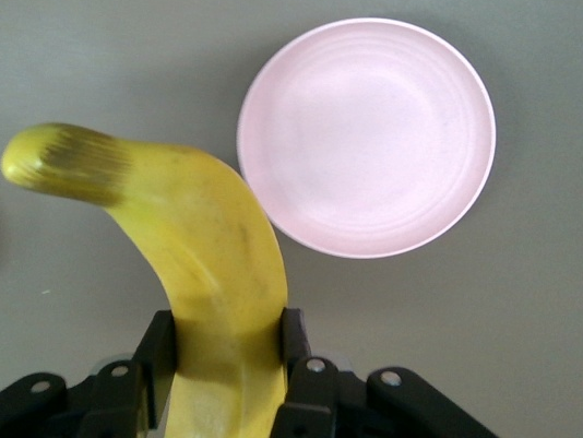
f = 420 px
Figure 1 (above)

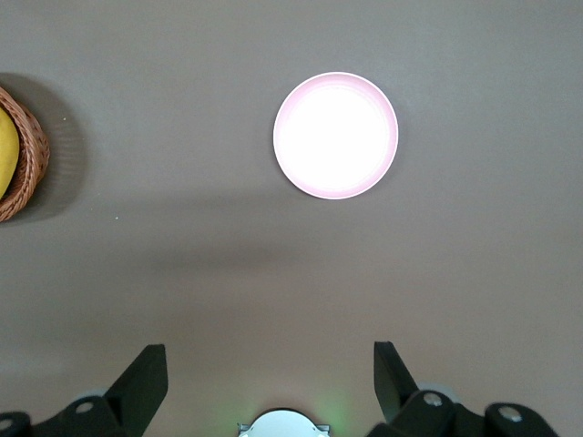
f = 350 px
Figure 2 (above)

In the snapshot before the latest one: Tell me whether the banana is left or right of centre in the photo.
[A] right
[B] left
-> B
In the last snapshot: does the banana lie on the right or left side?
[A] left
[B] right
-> A
